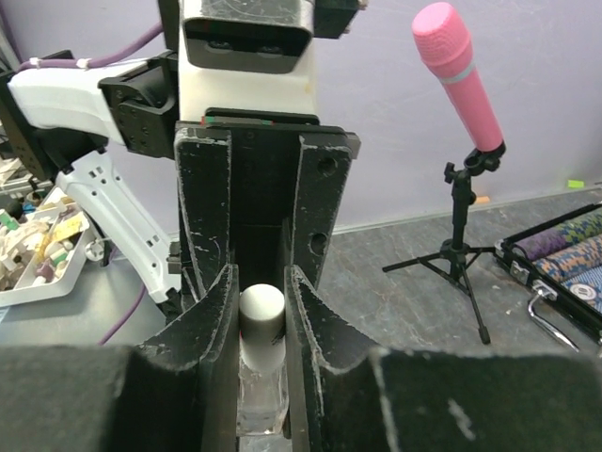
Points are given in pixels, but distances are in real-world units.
Straight-line distance, pixel x=232, y=121 to pixel x=314, y=254? Round it.

Roughly 0.06 metres

Using depth, how far is pixel x=297, y=196 from pixel x=542, y=212? Round it.

Roughly 0.71 metres

Of the two, pixel x=241, y=121 and pixel x=378, y=115, which is closest to the camera?

Pixel x=241, y=121

Which object, pixel x=542, y=212 or pixel x=133, y=100, has more distance to the camera?

Pixel x=542, y=212

